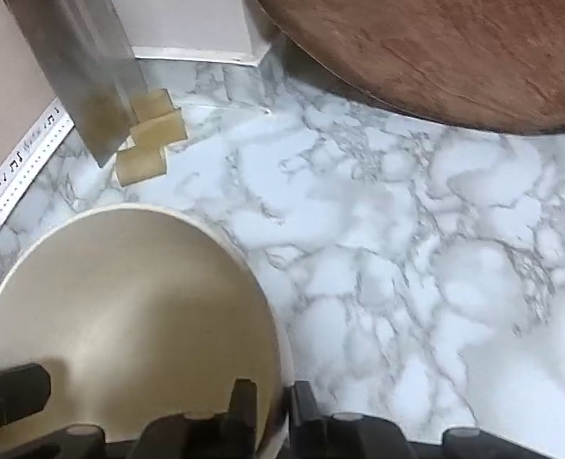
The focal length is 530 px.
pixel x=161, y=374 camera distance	7.3 in.
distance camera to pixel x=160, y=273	7.3 in.
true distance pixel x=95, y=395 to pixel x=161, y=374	1.1 in.
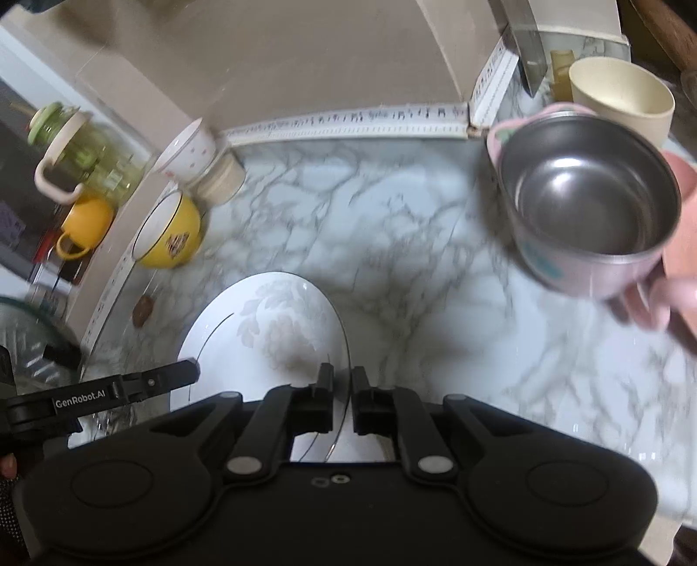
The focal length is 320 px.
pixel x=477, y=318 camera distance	8.7 in.
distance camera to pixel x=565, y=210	7.4 in.
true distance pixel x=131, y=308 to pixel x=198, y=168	11.3 in.
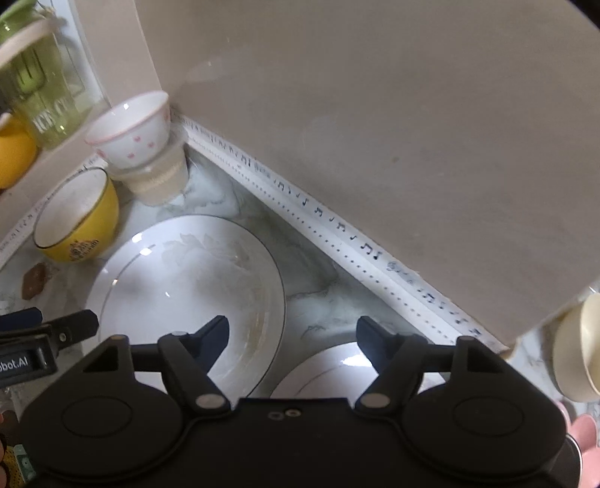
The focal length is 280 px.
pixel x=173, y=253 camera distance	11.8 in.
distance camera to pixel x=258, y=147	9.5 in.
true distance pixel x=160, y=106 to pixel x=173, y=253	6.7 in.
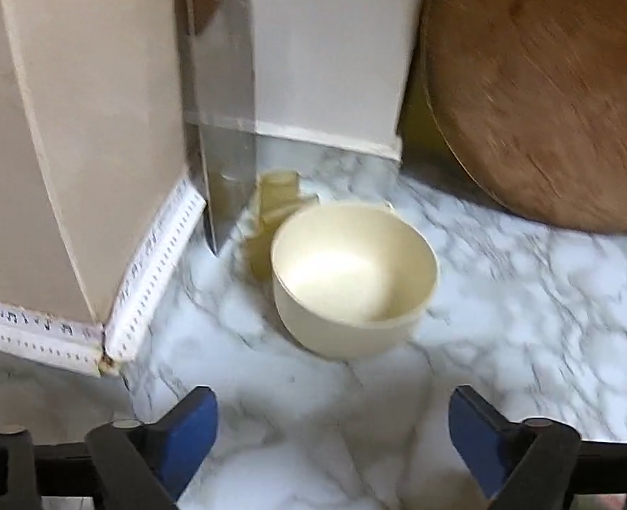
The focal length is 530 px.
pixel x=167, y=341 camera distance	14.3 in.
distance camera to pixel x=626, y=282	17.7 in.
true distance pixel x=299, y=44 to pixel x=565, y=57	8.2 in.
